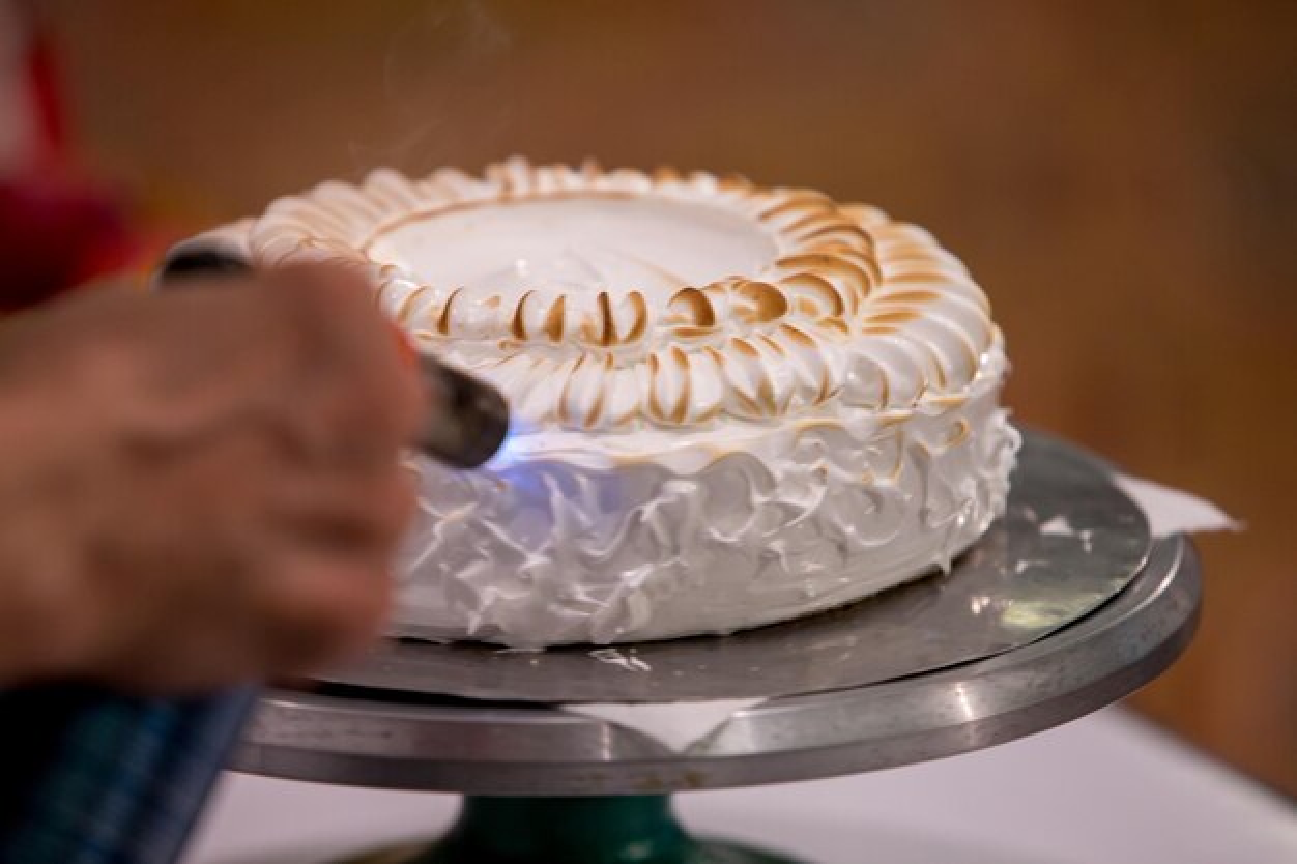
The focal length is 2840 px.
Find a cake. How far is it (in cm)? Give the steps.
Position in the image: (672, 396)
Opposite edges: (199, 241), (1007, 471)
Size in pixels = sqrt((1007 - 199)**2 + (471 - 241)**2) = 840 px
True size ~ 24.8 cm
Depth = focal length * true size / size in pixels = 2840 * 24.8 / 840 = 83.8 cm
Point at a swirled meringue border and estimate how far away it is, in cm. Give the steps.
Position in the image: (688, 347)
Opposite edges: (247, 247), (993, 340)
Size in pixels = sqrt((993 - 247)**2 + (340 - 247)**2) = 752 px
True size ~ 22.5 cm
Depth = focal length * true size / size in pixels = 2840 * 22.5 / 752 = 85.0 cm
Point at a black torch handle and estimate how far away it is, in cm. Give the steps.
Position in the image: (446, 388)
Opposite edges: (173, 251), (500, 442)
Size in pixels = sqrt((500 - 173)**2 + (442 - 251)**2) = 379 px
True size ~ 9.1 cm
Depth = focal length * true size / size in pixels = 2840 * 9.1 / 379 = 68.2 cm
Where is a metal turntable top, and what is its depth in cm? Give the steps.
Position in the image: (798, 709)
Opposite edges: (235, 767), (1196, 593)
Size in pixels = sqrt((1196 - 235)**2 + (767 - 593)**2) = 977 px
True size ~ 26.9 cm
Depth = focal length * true size / size in pixels = 2840 * 26.9 / 977 = 78.2 cm
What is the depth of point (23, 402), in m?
0.595
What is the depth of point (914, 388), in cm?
84.6
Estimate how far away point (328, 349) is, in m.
0.610
